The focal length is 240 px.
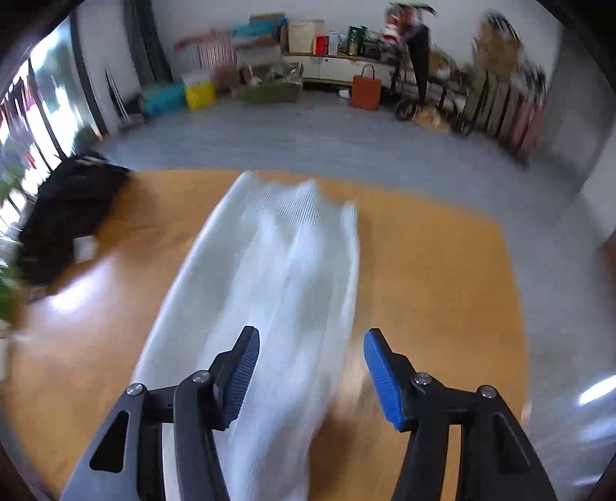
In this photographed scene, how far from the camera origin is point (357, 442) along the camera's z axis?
185mm

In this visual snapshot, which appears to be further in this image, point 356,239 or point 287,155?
point 287,155

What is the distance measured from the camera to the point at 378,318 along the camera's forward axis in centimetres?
25.4

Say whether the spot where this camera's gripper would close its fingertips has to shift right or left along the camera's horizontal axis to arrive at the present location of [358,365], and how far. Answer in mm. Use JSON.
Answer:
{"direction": "right", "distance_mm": 51}

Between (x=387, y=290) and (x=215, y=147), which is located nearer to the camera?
(x=387, y=290)

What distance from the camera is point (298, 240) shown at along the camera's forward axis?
280mm

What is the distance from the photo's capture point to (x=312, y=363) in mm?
217

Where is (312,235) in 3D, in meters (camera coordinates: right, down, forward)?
(0.005, -0.038, 0.284)

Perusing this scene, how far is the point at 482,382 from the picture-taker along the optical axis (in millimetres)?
204

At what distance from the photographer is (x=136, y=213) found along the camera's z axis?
34.8cm

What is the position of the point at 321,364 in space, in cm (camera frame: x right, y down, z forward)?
(1.3, 9.5, 21.9)

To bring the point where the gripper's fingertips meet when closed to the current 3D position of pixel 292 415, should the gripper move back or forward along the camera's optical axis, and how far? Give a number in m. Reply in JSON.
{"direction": "forward", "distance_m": 0.061}

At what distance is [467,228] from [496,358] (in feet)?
0.698

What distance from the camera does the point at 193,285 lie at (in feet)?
0.808

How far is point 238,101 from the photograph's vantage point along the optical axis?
5.588 ft

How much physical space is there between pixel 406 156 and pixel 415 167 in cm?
11.7

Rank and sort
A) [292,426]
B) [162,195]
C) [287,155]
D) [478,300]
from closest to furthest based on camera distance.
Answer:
1. [292,426]
2. [478,300]
3. [162,195]
4. [287,155]

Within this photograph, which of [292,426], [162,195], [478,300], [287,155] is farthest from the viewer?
[287,155]

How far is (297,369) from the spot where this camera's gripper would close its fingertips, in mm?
104

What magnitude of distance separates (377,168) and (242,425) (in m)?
1.246

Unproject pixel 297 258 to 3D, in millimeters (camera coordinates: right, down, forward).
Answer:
(-12, -10, 267)

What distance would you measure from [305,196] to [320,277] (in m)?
0.125

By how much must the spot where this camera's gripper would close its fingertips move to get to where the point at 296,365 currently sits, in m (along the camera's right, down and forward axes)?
(-0.012, 0.058, 0.085)

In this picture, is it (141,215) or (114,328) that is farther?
(141,215)

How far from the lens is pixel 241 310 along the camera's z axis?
0.237 metres

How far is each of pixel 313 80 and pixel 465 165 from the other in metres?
1.453

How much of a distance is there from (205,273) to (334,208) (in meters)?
0.189
